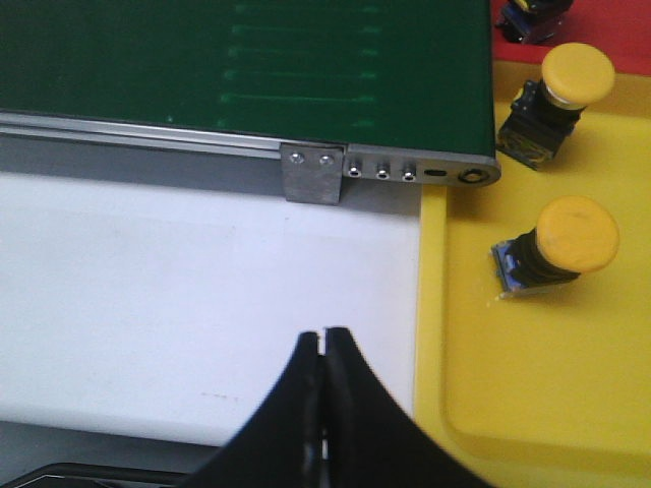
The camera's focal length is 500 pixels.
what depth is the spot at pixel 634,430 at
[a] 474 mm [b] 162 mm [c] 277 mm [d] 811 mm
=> [c]
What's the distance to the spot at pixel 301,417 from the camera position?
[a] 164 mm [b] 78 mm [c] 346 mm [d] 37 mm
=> [b]
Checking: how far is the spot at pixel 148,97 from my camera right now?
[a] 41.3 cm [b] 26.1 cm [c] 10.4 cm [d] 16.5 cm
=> [b]
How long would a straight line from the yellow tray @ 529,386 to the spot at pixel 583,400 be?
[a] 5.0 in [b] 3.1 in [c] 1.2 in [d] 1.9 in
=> [c]
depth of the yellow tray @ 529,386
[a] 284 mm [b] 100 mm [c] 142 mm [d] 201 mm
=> [a]
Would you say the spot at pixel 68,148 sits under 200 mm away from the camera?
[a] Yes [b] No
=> [b]
